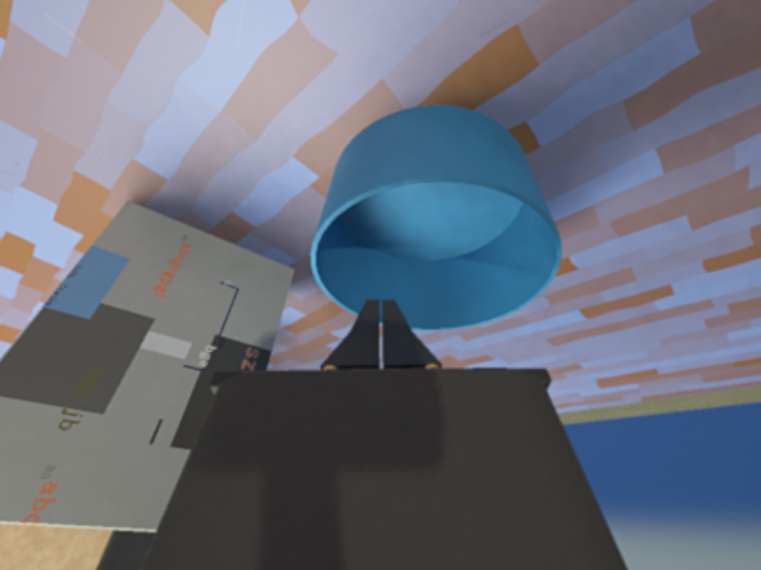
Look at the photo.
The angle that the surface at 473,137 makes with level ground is 88°.
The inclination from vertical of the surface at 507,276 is 2°.
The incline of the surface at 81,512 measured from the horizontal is 90°.
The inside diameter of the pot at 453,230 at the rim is 4.9 inches.
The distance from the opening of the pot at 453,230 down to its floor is 2.3 inches.
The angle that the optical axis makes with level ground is 34°.
